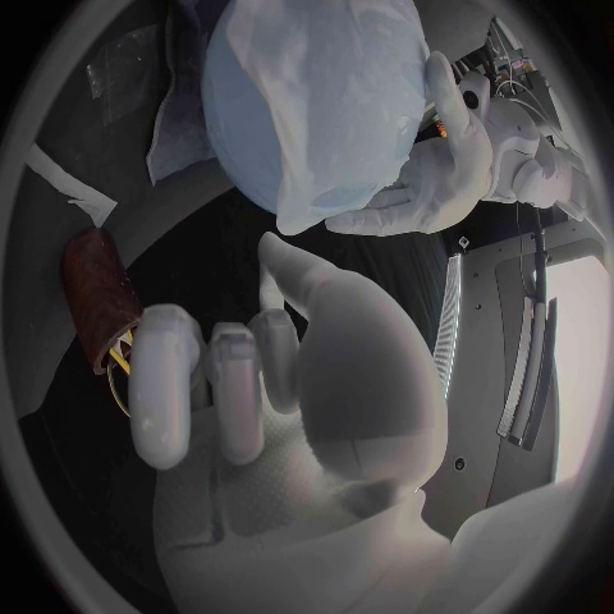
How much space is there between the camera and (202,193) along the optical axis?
236mm

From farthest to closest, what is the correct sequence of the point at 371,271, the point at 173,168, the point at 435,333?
the point at 435,333 → the point at 371,271 → the point at 173,168

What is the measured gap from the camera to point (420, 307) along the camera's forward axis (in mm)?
1299

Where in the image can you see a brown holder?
(100, 294)

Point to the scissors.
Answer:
[122, 365]

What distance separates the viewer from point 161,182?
14.7cm

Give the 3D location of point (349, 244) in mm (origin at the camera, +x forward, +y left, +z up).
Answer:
(886, -256, 268)

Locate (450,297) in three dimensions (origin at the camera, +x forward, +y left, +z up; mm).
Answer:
(1650, -1820, 95)

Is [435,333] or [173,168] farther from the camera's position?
[435,333]

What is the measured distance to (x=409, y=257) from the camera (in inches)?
49.25

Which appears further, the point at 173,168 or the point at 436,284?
the point at 436,284

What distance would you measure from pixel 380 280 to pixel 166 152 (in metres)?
1.08

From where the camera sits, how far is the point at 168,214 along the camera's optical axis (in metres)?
0.20

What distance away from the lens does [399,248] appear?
1166 mm

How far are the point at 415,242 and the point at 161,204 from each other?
1.72 m

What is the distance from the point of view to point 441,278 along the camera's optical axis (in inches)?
67.13

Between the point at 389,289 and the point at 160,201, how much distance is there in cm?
116.9

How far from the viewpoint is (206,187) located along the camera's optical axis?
0.23 meters

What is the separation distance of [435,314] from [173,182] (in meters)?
2.08
